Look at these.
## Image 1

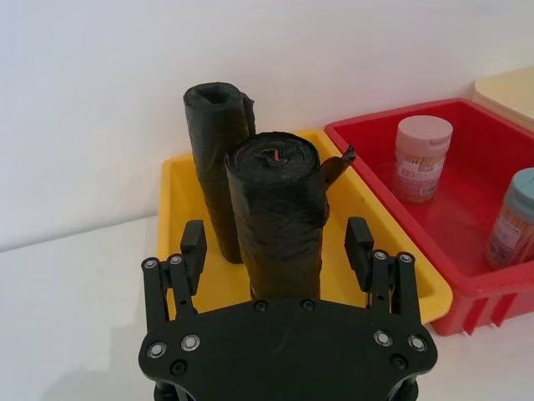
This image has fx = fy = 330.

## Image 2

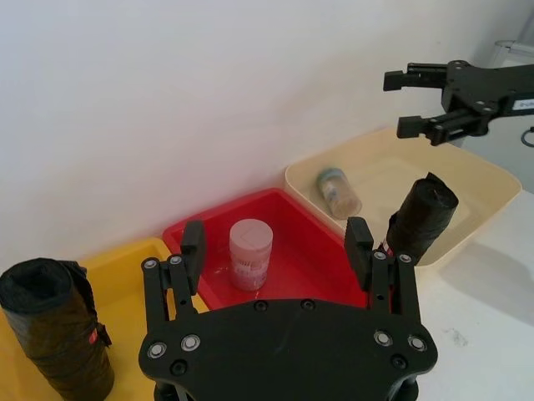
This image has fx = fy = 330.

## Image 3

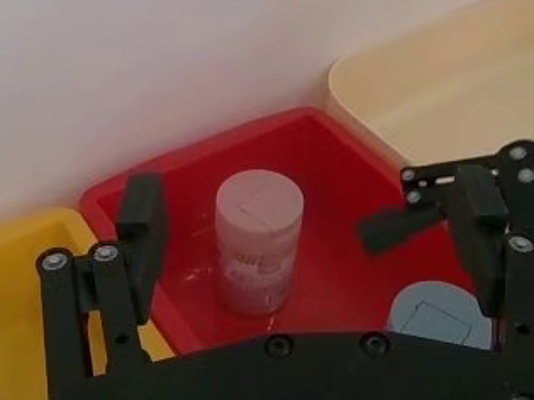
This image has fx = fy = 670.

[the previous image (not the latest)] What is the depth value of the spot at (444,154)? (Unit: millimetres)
645
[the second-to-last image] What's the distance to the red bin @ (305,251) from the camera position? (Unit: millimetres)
460
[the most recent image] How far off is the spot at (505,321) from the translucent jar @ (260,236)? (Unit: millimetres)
237
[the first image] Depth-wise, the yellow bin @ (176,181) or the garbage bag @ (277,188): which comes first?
garbage bag
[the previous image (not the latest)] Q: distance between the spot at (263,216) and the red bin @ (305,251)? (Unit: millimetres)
79
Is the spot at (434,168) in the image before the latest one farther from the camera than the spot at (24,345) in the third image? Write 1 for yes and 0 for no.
1
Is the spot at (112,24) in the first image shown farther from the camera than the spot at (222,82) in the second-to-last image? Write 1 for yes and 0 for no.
0
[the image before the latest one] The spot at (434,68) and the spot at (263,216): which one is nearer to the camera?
spot at (434,68)
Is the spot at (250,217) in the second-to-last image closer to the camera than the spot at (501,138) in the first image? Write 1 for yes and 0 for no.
0
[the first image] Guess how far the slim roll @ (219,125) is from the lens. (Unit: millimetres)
222
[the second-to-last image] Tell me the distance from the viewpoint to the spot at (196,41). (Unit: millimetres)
309
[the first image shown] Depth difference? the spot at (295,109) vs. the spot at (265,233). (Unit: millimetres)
204
